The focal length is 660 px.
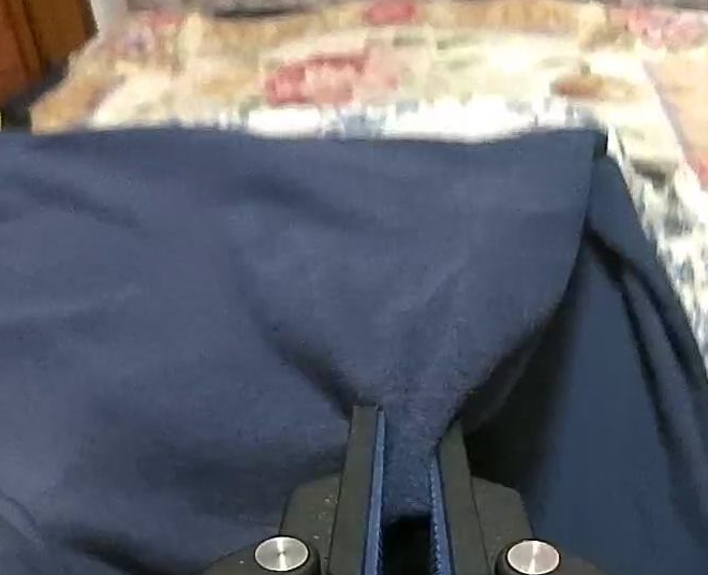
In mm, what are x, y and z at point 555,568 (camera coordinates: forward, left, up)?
(73, -24, -35)

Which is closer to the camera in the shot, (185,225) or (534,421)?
(534,421)

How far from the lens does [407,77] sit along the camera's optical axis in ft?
3.572

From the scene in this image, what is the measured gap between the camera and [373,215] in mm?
259

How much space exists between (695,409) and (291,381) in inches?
5.17

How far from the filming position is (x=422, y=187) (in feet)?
0.873

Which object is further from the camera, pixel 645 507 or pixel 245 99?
pixel 245 99

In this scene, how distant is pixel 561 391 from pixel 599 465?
29 mm

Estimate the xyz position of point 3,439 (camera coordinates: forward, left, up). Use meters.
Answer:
(0.220, 0.132, -0.058)

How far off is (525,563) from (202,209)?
0.822ft

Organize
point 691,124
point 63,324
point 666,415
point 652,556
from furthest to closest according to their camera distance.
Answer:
point 691,124 > point 63,324 > point 666,415 > point 652,556

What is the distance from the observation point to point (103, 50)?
137.3 cm

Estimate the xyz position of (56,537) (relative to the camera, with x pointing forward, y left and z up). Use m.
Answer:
(0.186, 0.096, -0.080)

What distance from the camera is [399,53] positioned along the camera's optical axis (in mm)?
1185

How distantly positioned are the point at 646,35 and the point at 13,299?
47.30 inches

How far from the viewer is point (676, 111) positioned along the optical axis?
88.8 centimetres

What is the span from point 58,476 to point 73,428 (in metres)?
0.020

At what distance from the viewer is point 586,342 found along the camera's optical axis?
8.62 inches

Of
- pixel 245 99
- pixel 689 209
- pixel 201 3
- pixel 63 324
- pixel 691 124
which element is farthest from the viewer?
pixel 201 3

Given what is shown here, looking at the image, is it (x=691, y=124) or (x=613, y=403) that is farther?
(x=691, y=124)

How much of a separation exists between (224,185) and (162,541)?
0.174 m

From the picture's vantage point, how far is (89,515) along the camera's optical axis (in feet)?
0.621

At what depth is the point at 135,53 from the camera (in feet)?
4.380
